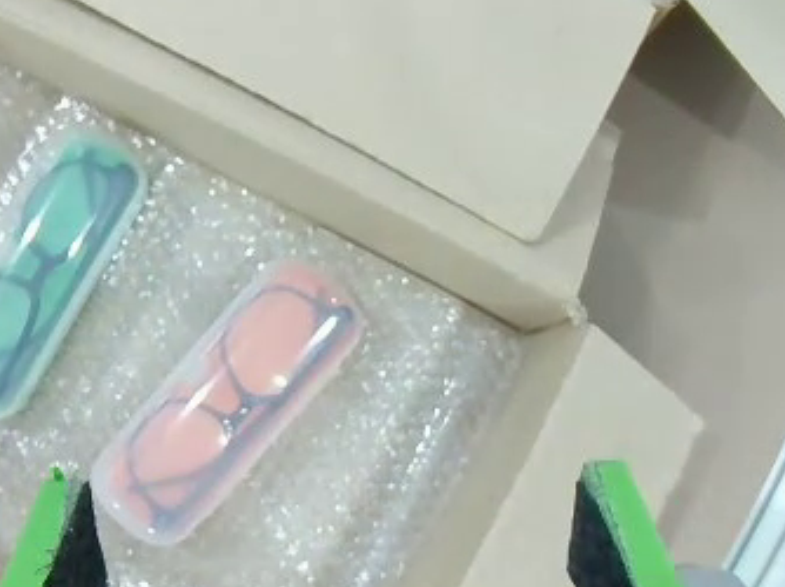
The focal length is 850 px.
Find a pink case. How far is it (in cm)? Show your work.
Location: (290, 329)
Endpoints: (121, 523), (333, 281)
Apparent size = √((333 - 121)² + (523 - 281)²) = 322 px
Actual size ≈ 17.1 cm
Distance from the camera = focal length × actual size / apparent size = 850 × 17.1 / 322 = 45.1 cm
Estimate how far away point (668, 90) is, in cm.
46.1
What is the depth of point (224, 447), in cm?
43.7
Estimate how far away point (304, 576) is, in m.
0.43
